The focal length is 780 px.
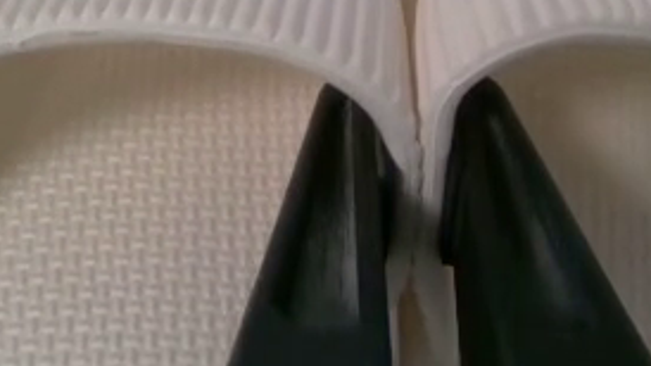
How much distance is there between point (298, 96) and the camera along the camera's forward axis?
0.144 m

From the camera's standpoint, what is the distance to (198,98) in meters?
0.148

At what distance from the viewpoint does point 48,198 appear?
14.1cm

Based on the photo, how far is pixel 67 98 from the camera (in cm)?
14.9

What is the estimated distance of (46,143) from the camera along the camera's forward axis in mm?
147

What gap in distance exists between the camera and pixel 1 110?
0.486 ft

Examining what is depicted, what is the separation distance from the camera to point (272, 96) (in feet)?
0.480

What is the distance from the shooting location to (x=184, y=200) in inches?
5.50

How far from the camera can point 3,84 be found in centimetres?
14.9
